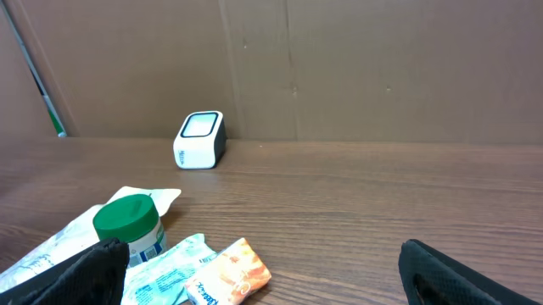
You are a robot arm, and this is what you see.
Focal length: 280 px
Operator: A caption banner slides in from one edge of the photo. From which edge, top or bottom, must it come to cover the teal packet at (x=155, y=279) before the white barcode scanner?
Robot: bottom
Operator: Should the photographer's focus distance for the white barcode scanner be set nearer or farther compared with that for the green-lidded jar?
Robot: farther
